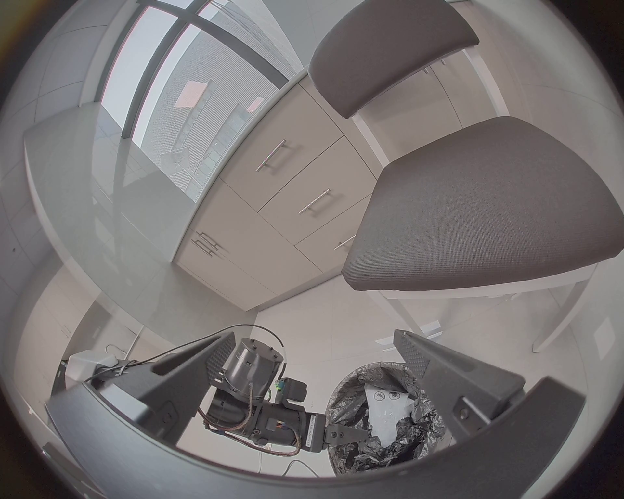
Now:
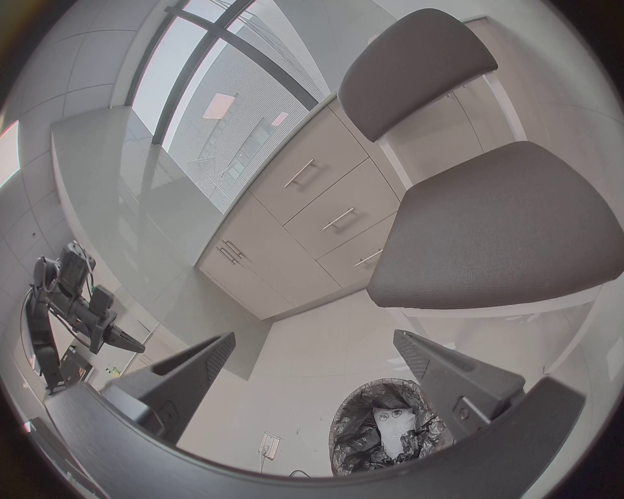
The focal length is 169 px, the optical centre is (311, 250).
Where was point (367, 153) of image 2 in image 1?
[341, 131]
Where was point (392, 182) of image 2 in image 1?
[368, 160]
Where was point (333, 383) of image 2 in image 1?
[320, 369]
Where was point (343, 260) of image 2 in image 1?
[322, 244]
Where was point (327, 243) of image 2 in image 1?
[304, 227]
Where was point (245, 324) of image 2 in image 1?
[229, 316]
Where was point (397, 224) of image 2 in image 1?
[373, 202]
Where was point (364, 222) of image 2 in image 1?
[341, 204]
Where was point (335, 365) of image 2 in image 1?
[321, 351]
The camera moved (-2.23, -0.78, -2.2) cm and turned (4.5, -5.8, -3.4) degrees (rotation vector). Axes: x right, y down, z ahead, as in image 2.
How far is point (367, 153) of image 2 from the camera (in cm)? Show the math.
Match in image 1: (341, 131)
Lens distortion: too large to triangulate
Estimated depth ≈ 49.5 cm
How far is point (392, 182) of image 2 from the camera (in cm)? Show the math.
Match in image 1: (368, 160)
Lens distortion: too large to triangulate
Estimated depth ≈ 52.5 cm
